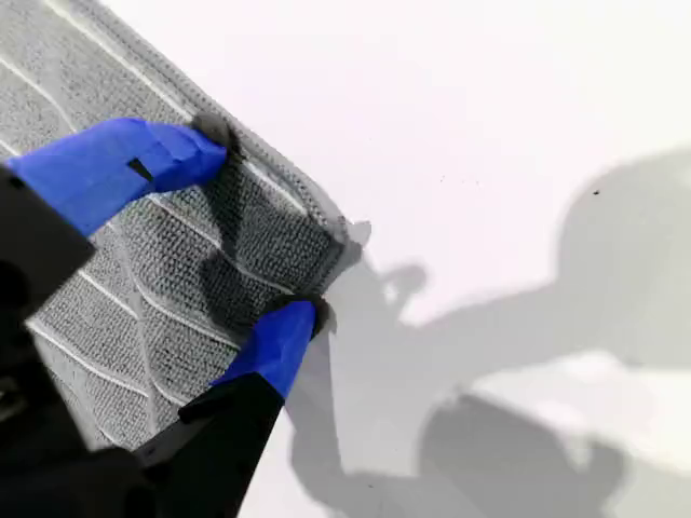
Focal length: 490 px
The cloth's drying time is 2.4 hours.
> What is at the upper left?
It is a grey cloth with thin white stripes, like a towel.
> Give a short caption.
Gripper over a striped cloth's corner
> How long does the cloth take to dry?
The cloth takes 2.4 hours to dry.
> What's the range from the camera to point (384, 481) (cm)? Round it.
15 centimetres
> Give the depth of the flat towel at (131, 302) relative to the camera. I need it in cm. Round it.
15 centimetres
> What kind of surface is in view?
It is a plain, smooth white surface with a few small dark specks.
